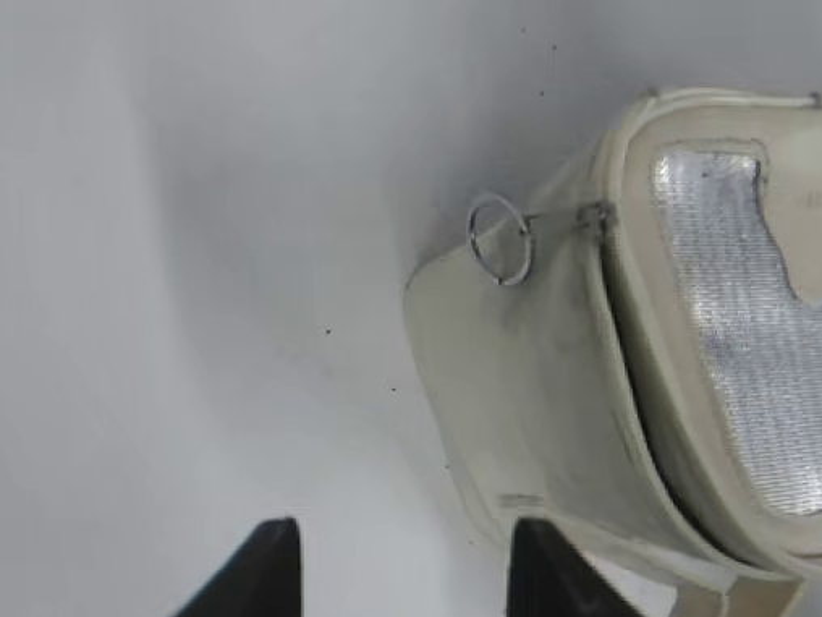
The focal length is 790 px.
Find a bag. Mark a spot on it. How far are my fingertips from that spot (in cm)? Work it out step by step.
Where the fingertips would meet: pixel (406, 597), depth ~ 12.0 cm
Bag: pixel (664, 360), depth ~ 21.3 cm
Forward = object depth - fingertip depth = 21.3 - 12.0 = 9.3 cm
Right of the fingertips ~ 7.1 cm
Down from the fingertips ~ -3.6 cm
Distance = sqrt(forward**2 + right**2 + down**2) = sqrt(9.3**2 + 7.1**2 + (-3.6)**2) = 12.2 cm
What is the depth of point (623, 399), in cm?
21.1
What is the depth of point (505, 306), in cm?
25.9
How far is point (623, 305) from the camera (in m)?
0.216
